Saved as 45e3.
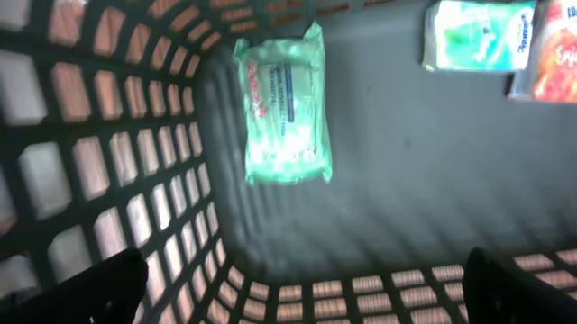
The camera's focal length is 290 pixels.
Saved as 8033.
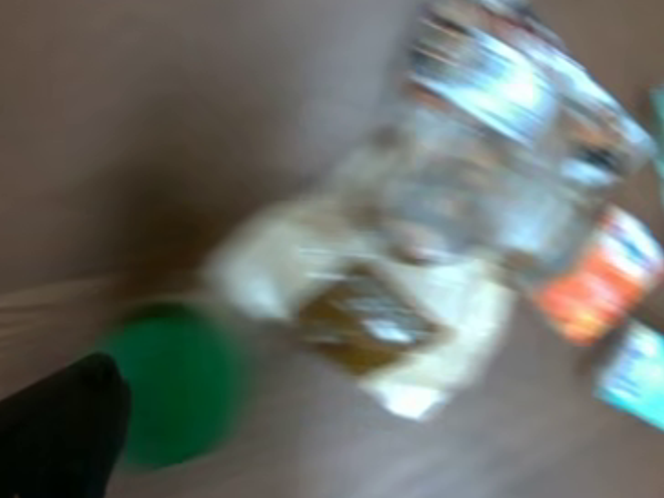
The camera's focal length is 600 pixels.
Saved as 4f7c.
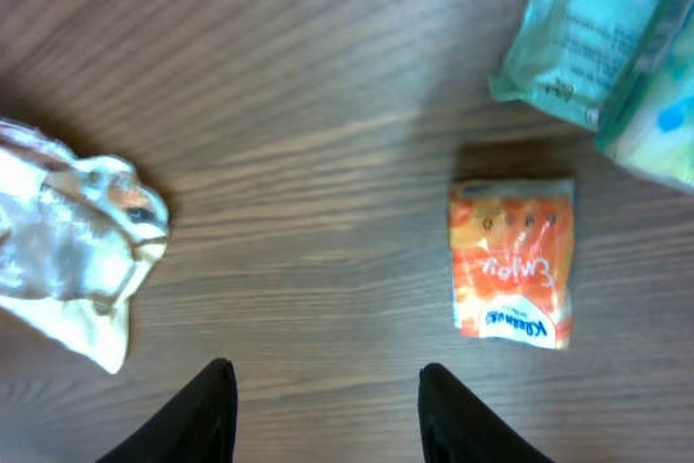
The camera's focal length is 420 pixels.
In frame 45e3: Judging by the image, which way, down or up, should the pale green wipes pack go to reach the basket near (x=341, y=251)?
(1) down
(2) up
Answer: (1) down
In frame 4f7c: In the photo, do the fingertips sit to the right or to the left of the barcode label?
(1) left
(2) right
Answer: (1) left
